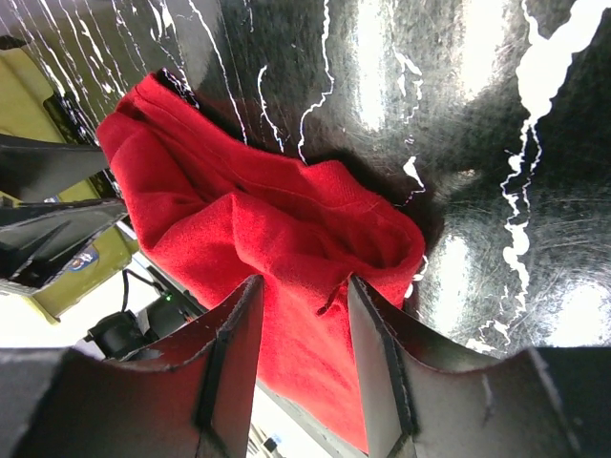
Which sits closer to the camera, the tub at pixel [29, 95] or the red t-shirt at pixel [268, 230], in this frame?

Looks like the red t-shirt.

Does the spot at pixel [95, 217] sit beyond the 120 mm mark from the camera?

yes

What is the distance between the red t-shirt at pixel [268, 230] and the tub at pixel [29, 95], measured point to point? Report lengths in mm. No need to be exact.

Around 433 mm.

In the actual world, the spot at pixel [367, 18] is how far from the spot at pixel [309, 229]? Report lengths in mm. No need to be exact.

It's about 85 mm.

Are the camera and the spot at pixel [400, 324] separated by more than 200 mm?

no

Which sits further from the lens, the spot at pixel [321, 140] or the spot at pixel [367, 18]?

The spot at pixel [321, 140], it's more distant.

